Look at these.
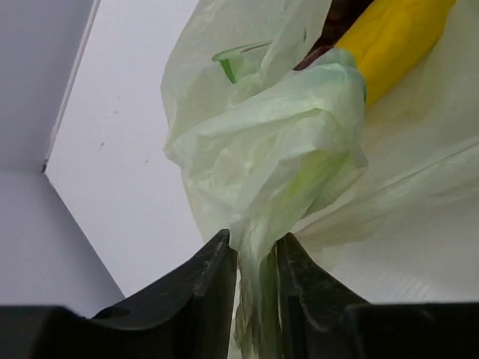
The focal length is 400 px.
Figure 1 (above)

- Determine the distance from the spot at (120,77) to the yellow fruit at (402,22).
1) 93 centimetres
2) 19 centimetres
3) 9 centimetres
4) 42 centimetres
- 4
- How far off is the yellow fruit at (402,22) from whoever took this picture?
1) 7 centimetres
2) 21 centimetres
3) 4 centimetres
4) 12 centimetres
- 2
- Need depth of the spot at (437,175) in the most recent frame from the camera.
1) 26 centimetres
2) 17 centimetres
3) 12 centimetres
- 1
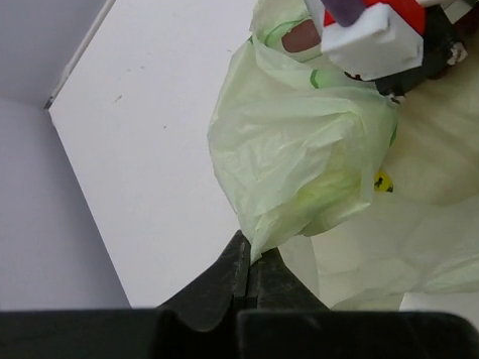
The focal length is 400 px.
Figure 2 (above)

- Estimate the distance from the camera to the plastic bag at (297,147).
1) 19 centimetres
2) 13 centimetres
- 2
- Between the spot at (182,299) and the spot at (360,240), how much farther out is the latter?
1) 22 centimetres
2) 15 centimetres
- 1
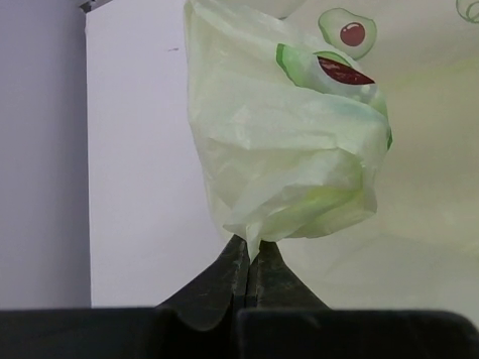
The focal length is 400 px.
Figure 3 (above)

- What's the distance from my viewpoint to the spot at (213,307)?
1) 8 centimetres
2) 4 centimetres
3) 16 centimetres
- 1
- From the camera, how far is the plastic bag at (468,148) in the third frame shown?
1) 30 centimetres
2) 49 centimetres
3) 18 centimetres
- 1
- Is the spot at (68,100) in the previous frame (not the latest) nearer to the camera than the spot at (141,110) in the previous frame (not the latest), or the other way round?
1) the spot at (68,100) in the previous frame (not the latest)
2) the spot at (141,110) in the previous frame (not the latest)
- 2
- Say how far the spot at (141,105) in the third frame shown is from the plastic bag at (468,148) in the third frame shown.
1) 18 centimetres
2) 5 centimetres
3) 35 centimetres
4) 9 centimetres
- 3
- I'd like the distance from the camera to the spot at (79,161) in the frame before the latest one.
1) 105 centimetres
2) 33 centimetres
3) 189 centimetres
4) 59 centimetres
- 4
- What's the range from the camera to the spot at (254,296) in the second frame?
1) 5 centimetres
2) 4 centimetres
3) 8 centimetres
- 3
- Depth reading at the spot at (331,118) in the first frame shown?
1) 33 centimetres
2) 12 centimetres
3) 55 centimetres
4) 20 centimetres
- 2
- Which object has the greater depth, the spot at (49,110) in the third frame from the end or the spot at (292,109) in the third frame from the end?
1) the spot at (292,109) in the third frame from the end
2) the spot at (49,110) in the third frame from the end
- 2
